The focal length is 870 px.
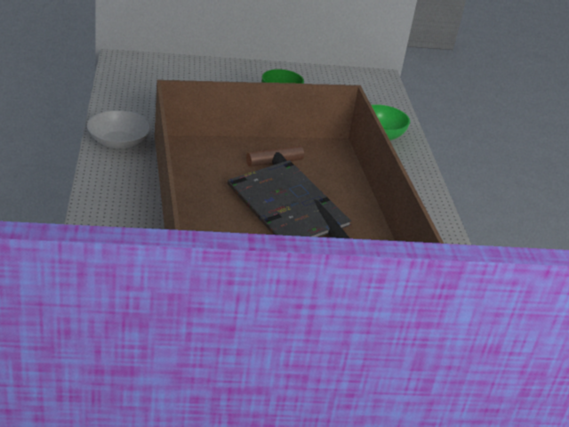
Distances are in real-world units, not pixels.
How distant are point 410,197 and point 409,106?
1.809 ft

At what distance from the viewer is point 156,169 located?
161.0 centimetres

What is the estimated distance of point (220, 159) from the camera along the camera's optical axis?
1660mm

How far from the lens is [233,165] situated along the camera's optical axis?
165.0 centimetres

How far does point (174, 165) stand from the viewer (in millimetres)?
1625

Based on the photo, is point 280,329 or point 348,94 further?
point 348,94

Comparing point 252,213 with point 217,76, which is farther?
point 217,76

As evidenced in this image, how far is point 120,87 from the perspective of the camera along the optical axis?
185.5cm

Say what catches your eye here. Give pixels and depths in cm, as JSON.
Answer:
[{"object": "bowl", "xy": [118, 128], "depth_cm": 170.0}, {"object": "book", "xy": [286, 201], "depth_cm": 153.1}]

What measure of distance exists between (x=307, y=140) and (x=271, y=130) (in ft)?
0.25

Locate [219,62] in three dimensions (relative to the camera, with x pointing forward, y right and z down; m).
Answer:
(2.012, -0.151, -0.347)

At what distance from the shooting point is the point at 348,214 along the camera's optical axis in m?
1.56

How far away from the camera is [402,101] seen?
6.430ft

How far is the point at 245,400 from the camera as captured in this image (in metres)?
0.70

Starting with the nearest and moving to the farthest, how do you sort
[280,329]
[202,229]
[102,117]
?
[280,329] → [202,229] → [102,117]

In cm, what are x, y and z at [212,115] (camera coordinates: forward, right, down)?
(170.2, -14.0, -19.2)

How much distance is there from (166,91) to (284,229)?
387mm

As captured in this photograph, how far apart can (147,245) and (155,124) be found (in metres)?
1.12
